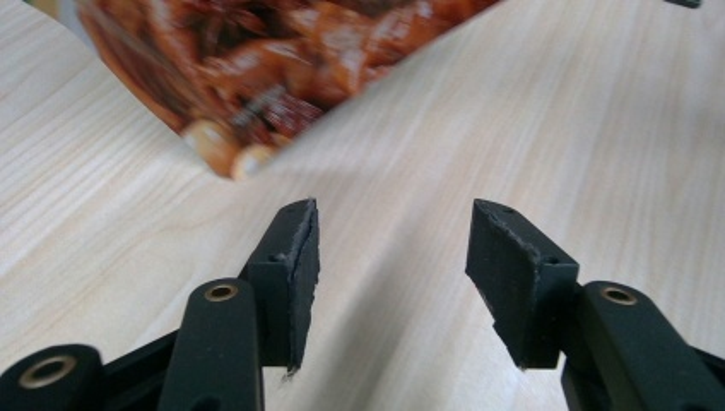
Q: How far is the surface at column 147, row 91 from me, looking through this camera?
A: Its depth is about 0.144 metres.
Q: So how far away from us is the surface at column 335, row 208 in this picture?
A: 0.159 metres.
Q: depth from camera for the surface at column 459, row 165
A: 0.172 metres or so.
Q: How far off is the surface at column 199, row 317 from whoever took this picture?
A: That's 0.061 metres.
